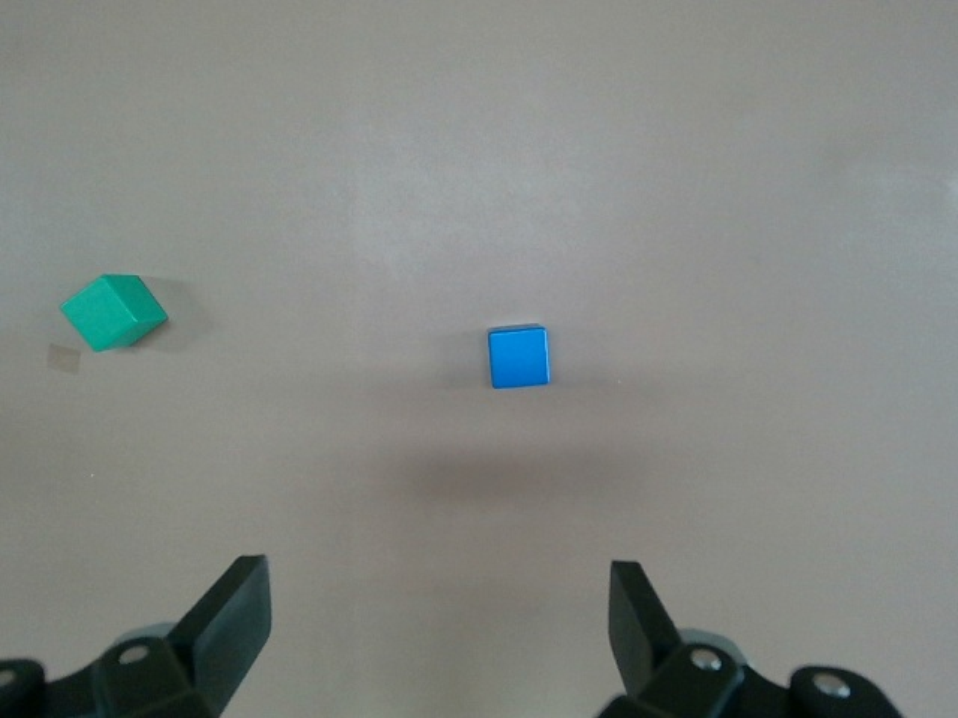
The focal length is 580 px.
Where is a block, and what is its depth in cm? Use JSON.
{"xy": [114, 313], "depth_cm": 48.8}
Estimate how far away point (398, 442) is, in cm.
55.6
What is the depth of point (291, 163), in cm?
51.9
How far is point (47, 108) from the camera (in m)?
0.512
